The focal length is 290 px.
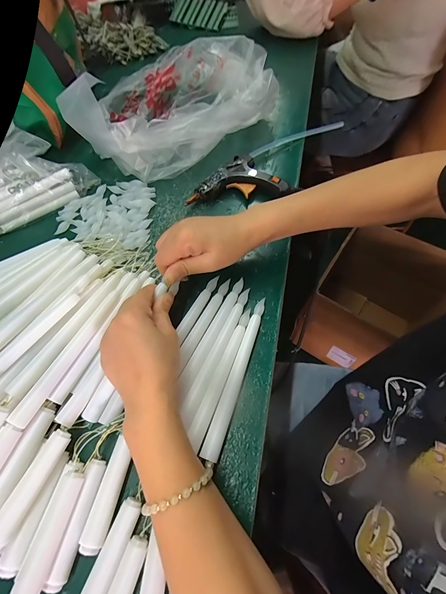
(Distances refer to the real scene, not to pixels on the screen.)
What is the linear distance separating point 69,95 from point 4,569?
49.5cm

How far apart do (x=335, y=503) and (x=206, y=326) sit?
250mm

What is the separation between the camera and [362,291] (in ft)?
2.43

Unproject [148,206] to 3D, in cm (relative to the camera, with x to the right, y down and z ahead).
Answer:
(-10.7, -12.9, 41.6)

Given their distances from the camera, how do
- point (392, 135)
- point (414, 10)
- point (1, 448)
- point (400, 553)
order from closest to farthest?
point (400, 553) → point (1, 448) → point (414, 10) → point (392, 135)

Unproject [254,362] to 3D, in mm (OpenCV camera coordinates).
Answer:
(34, 69, 309)

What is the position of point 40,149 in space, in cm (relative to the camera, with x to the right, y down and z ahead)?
(-27.3, -22.1, 43.6)

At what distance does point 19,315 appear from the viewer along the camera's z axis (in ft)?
0.95

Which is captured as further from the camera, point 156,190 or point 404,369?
point 156,190

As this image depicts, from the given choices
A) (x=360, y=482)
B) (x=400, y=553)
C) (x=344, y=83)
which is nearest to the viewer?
(x=400, y=553)

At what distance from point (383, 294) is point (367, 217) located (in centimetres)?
47.6

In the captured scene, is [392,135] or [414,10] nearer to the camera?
[414,10]

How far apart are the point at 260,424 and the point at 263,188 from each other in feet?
1.01

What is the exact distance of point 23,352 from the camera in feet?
0.93

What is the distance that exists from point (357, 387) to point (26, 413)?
1.314 ft

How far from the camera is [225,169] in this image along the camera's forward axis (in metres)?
0.42

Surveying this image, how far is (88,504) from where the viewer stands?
248 mm

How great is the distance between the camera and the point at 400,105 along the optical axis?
0.83 metres

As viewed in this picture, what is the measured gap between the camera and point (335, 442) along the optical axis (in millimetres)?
406

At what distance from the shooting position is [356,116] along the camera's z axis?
2.800 ft

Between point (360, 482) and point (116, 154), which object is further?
point (116, 154)

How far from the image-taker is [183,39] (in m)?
0.70

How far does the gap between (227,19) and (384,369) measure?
80.8cm
